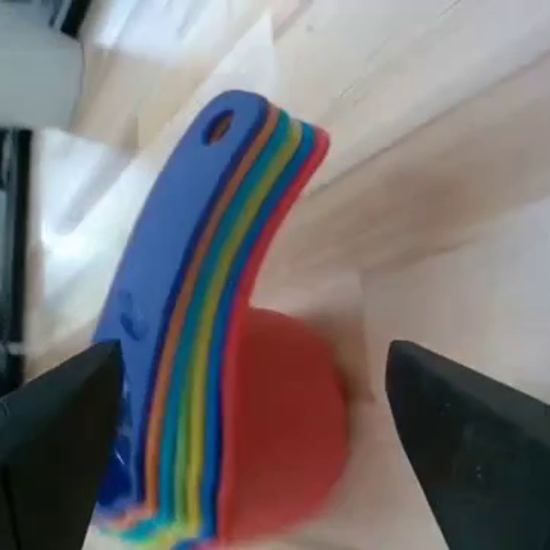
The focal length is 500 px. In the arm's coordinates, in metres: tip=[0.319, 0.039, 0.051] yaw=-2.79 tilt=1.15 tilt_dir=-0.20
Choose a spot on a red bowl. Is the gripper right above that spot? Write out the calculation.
Red bowl: at (291, 405)
Spot straight below the gripper: (443, 361)
Error right in the image ≈ -0.030 m
Error up in the image ≈ -0.013 m
Image right, in the arm's axes = (cos(yaw), sin(yaw)) = (cos(-2.79), sin(-2.79)) = (-0.939, -0.344)
Image up, in the arm's axes = (-sin(yaw), cos(yaw)) = (0.344, -0.939)
Move = error right · image right + error up · image up = -0.030 · (-0.939, -0.344) + (-0.013) · (0.344, -0.939) = (0.024, 0.023) m
New position = tip + move = (0.319, 0.039) + (0.024, 0.023) = (0.343, 0.062) m
Distance to move = √(0.024² + 0.023²) = 0.033 m
Lined up (within 0.02 m)? 0.033 ≥ 0.02, so no
